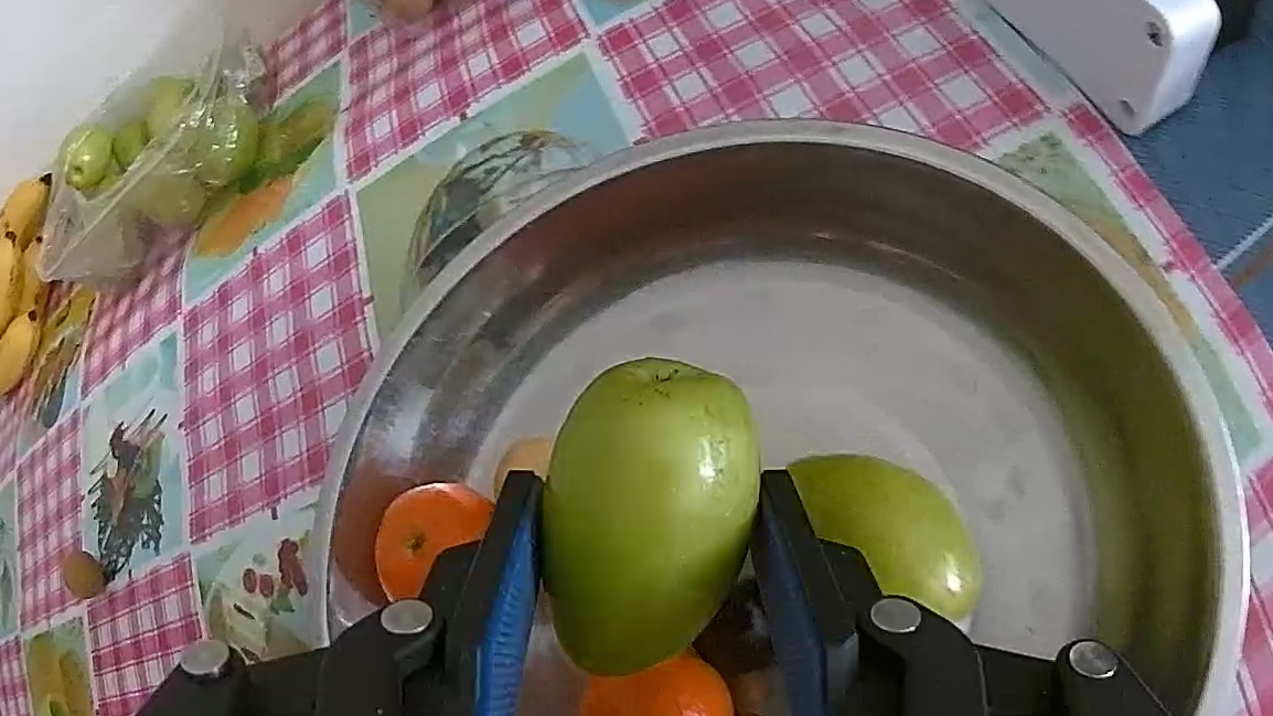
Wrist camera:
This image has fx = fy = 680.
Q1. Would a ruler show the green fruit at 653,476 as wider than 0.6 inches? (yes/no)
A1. Yes.

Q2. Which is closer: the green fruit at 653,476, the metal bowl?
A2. The green fruit.

